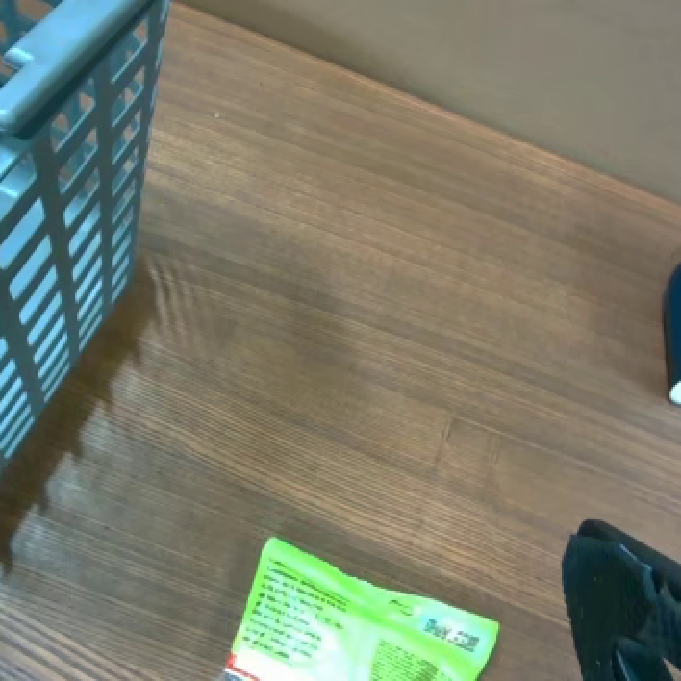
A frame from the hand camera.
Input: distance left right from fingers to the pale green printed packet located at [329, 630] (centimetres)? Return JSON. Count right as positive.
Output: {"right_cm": 4.1}
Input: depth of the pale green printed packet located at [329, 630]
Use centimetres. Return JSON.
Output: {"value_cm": 34.2}
